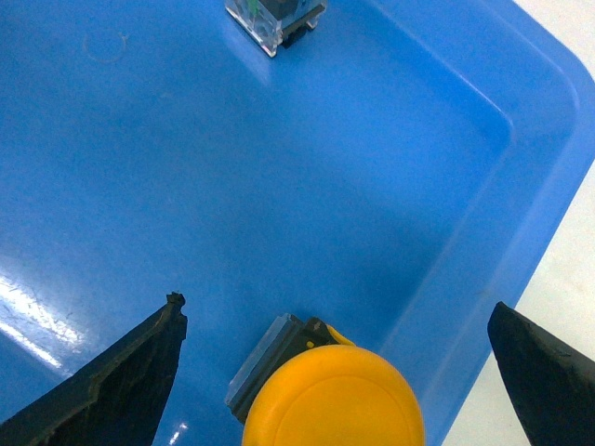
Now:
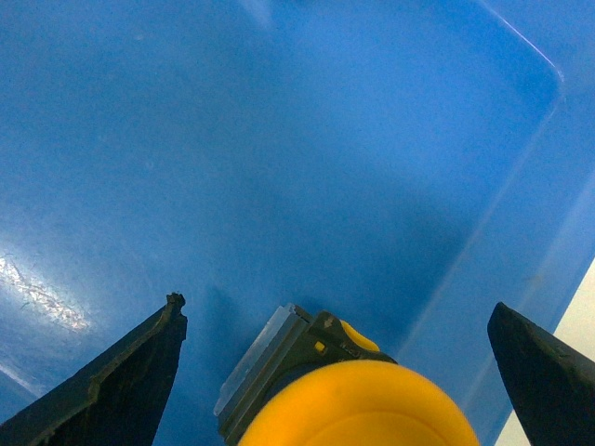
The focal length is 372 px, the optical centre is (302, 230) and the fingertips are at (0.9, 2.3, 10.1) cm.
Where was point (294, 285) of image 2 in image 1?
[291, 297]
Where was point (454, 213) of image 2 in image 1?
[429, 234]
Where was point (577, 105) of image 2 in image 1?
[525, 147]
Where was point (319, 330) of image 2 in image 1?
[309, 332]
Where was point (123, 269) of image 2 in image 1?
[149, 286]
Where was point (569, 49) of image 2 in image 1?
[519, 104]
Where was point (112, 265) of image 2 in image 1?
[140, 282]
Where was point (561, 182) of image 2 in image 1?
[510, 211]
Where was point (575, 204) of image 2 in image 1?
[519, 230]
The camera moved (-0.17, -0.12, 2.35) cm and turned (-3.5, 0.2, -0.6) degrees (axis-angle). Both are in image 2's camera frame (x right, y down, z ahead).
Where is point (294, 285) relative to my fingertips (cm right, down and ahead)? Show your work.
Same point in image 1: (291, 297)
Lens distortion: small, but the shift is too small to rely on once the turn is undone
Estimated depth ≈ 12.3 cm
Right of the camera = (x - centre x) × depth / focal length = (294 - 302) × 12.3 / 372 = -0.3 cm
Down from the camera = (y - centre y) × depth / focal length = (285 - 230) × 12.3 / 372 = 1.8 cm
Offset = (right, down, depth) - fingertips = (-0.3, 1.8, 12.3) - (0.9, 2.3, 10.1) = (-1.2, -0.5, 2.2) cm
Between the fingers? no
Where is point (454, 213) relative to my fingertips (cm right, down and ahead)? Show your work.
Same point in image 1: (429, 234)
Lens distortion: small
With the camera's turn undone = (429, 234) rotated by (3.5, -0.2, 0.6) degrees = (428, 213)
Parallax in x = 428 - 454 = -26 px
Pixels from centre = 428 - 302 = 126 px
Depth = (focal length × move right - pixels from centre × move ahead) / parallax = (372 × (-0.17) - 126 × 2.35) / (-26) = (-63.24 - 296.1) / (-26) = -359.34 / (-26) = 13.8 cm
Right of the camera = (x - centre x) × depth / focal length = (454 - 302) × 13.8 / 372 = 5.6 cm
Down from the camera = (y - centre y) × depth / focal length = (213 - 230) × 13.8 / 372 = -0.6 cm
Offset = (right, down, depth) - fingertips = (5.6, -0.6, 13.8) - (0.9, 2.3, 10.1) = (4.7, -2.9, 3.7) cm
Between the fingers? no
